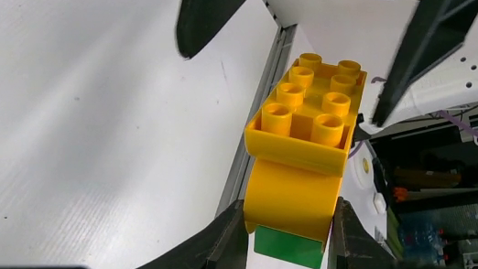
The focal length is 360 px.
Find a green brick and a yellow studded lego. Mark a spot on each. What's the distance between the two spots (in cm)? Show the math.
Green brick: pixel (293, 249), depth ≈ 13.7 cm
Yellow studded lego: pixel (298, 135), depth ≈ 11.6 cm
Gap across the image ≈ 4.1 cm
Depth gap = 13.7 − 11.6 = 2.1 cm
Distance = √(gap across the image² + depth gap²) = √(4.1² + 2.1²) = 4.6 cm
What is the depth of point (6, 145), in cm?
25.6
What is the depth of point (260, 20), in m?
0.633
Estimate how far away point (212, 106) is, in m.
0.472
